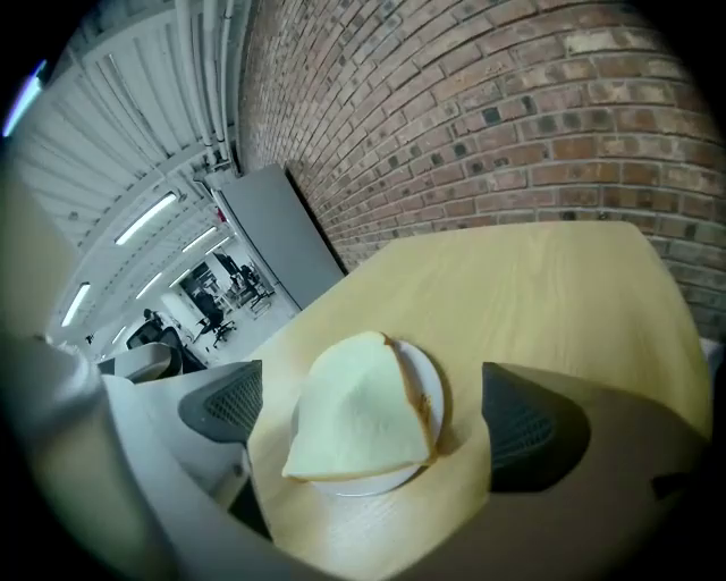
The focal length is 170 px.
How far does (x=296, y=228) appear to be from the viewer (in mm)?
1354

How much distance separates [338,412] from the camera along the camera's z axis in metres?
0.15

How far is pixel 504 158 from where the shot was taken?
1.070ft

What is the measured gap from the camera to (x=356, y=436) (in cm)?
11.8

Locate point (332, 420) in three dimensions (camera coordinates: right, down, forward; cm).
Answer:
(-3.1, 12.9, 14.0)

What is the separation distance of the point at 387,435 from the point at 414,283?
9.25 inches

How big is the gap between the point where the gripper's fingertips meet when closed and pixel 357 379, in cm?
8.1

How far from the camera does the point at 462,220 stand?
559mm

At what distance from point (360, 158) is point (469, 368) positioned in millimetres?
883

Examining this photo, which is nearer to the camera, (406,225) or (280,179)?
(406,225)

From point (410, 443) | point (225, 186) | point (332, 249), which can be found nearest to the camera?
point (410, 443)

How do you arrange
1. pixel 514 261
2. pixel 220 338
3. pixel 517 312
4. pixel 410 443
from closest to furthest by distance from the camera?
pixel 410 443 → pixel 517 312 → pixel 514 261 → pixel 220 338

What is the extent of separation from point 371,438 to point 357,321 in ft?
0.59

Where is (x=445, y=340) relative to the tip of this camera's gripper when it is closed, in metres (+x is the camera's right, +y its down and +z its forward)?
(0.093, 0.004, 0.063)

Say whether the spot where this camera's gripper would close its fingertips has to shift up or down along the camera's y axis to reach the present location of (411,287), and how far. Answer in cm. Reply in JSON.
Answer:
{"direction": "up", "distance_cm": 5.3}

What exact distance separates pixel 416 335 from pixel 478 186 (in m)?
0.54

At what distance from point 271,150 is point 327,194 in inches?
34.18

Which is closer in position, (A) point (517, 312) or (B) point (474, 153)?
(A) point (517, 312)

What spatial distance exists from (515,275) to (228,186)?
1.65 m

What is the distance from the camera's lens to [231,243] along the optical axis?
13.249 ft

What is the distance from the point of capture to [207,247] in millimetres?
3662

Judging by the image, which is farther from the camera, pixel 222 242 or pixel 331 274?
pixel 222 242

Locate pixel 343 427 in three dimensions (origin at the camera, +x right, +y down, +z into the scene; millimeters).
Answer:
(-20, 127, 130)

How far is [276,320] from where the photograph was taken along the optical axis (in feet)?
8.71

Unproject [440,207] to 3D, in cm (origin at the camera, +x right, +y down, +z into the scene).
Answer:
(28.9, -30.6, 58.8)

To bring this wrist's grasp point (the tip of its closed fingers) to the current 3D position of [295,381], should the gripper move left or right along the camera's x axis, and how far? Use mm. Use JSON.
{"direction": "left", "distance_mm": 93}

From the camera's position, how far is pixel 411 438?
0.10 metres
